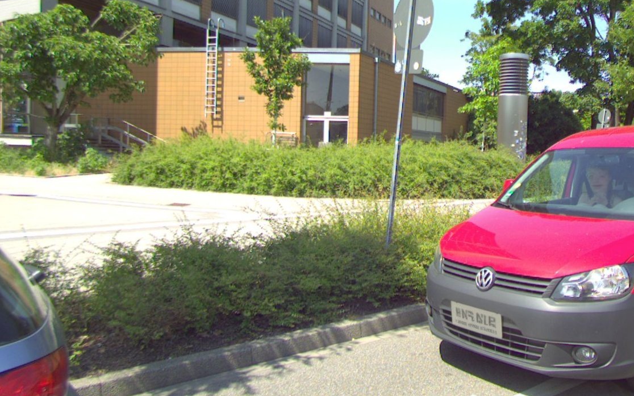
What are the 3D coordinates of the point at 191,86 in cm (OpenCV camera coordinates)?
(-540, -469, 2502)

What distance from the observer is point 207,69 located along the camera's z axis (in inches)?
971

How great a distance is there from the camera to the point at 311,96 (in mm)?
24402

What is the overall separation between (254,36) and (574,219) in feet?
47.2

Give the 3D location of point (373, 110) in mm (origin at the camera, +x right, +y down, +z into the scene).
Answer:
(2448, -3594, 23789)

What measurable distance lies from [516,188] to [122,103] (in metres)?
24.2

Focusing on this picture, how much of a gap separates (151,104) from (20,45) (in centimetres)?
593

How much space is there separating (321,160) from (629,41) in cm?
824

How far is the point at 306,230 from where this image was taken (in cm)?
600

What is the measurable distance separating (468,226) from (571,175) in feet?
6.30

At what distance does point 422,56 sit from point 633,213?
8.30 feet

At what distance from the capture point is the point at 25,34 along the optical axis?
20955mm

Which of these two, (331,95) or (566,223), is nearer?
(566,223)

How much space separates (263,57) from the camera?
687 inches

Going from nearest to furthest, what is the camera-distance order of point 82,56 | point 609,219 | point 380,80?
point 609,219, point 82,56, point 380,80

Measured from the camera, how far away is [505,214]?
4250 millimetres

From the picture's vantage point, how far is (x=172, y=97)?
2539 cm

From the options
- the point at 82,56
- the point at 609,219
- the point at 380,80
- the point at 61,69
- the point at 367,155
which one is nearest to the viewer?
the point at 609,219

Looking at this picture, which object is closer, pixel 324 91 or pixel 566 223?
pixel 566 223

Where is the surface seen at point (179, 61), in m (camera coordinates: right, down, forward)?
(-5.95, -5.77, 25.14)

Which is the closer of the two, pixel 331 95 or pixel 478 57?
pixel 478 57

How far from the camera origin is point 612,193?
5178 mm

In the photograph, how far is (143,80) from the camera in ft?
71.9
